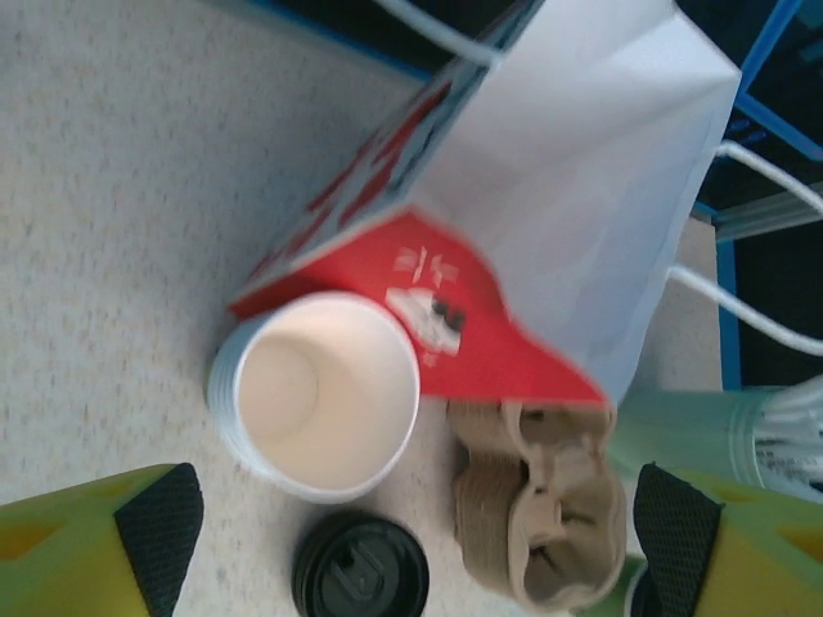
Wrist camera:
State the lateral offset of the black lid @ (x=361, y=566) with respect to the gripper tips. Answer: Left by 3.9 cm.
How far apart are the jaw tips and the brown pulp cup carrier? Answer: About 29.3 cm.
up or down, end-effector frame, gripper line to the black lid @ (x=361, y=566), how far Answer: Down by 25.1 cm.
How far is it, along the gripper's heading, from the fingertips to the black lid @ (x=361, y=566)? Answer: About 16.3 cm.
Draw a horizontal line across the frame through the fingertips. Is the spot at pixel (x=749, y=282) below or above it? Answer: Above.
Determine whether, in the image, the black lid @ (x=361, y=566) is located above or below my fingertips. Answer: Below.
